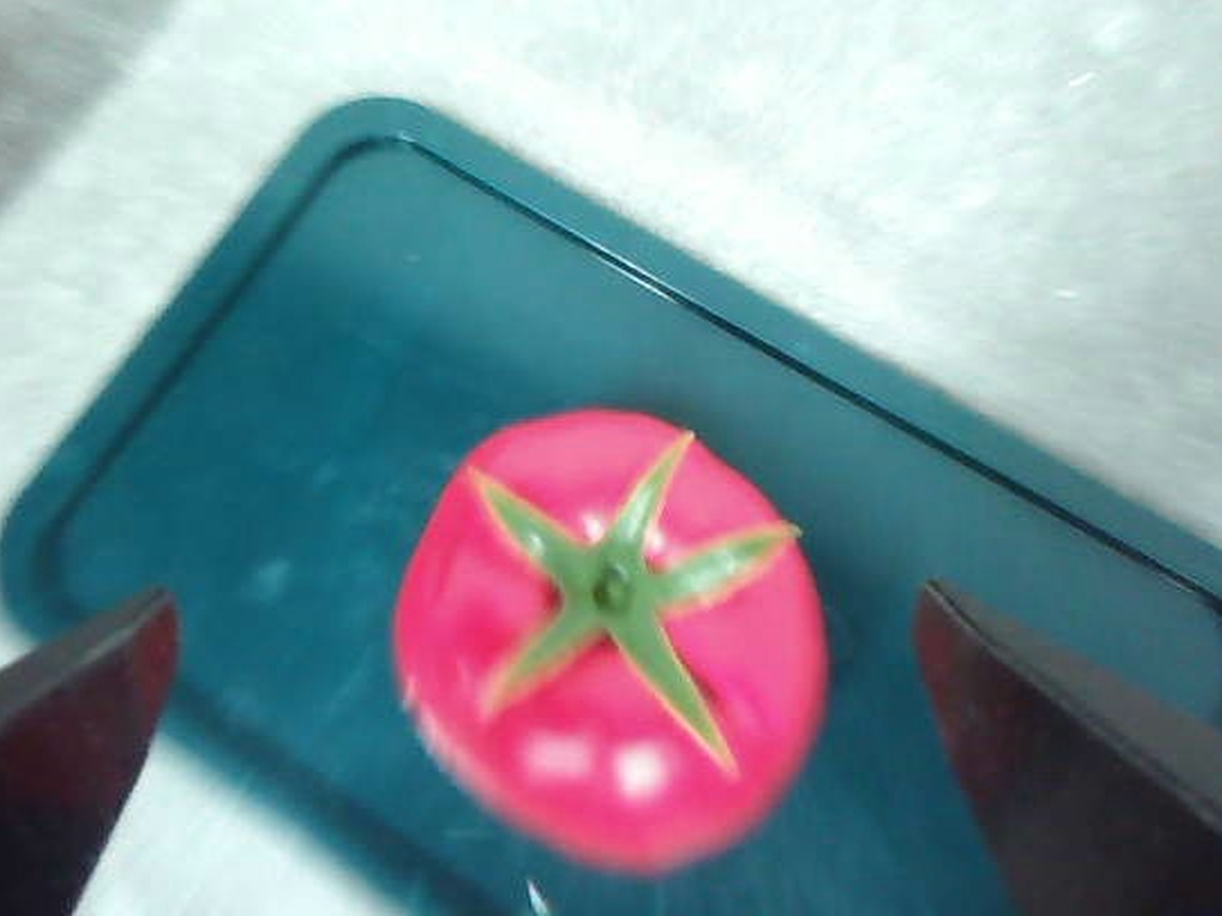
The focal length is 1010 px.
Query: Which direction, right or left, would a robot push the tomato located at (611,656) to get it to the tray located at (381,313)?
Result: left
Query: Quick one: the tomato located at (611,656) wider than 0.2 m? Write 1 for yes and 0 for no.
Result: 0
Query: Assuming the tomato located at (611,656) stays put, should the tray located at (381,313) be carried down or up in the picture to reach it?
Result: down
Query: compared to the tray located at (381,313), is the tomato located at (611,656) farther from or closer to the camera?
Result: closer
